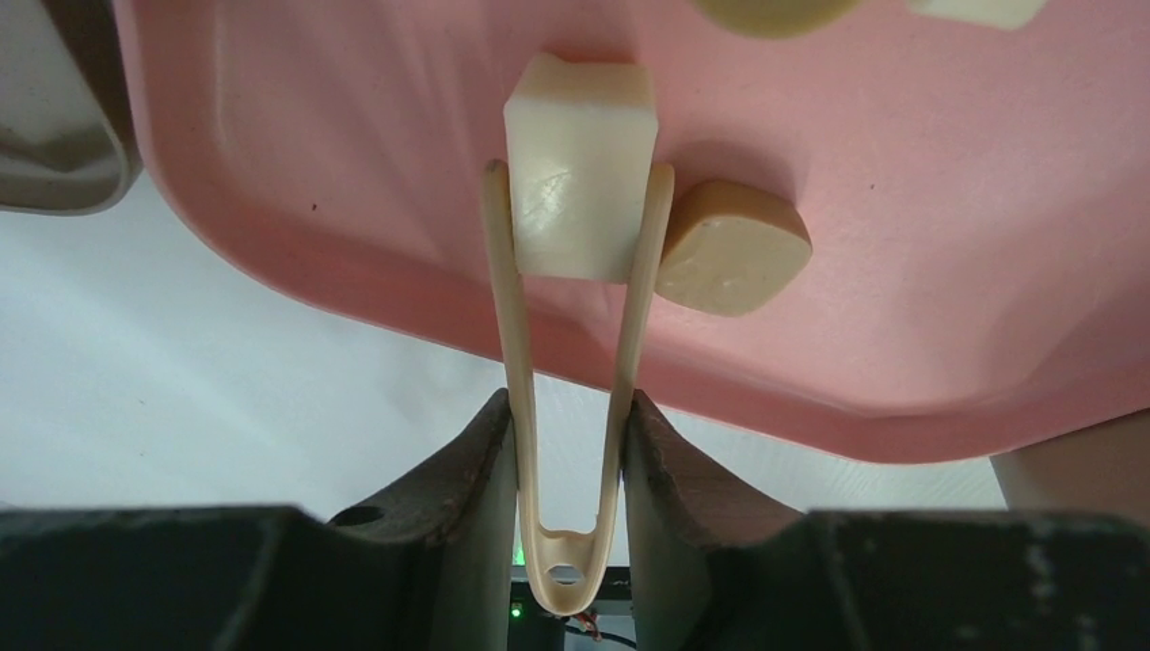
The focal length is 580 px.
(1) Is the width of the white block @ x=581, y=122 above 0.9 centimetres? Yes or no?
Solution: Yes
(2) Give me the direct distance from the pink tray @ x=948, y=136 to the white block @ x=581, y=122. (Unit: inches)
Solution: 2.5 inches
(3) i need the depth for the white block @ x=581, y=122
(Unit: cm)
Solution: 8.3 centimetres
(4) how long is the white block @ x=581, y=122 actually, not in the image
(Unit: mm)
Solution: 35 millimetres
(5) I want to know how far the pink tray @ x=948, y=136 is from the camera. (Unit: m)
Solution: 0.096 metres
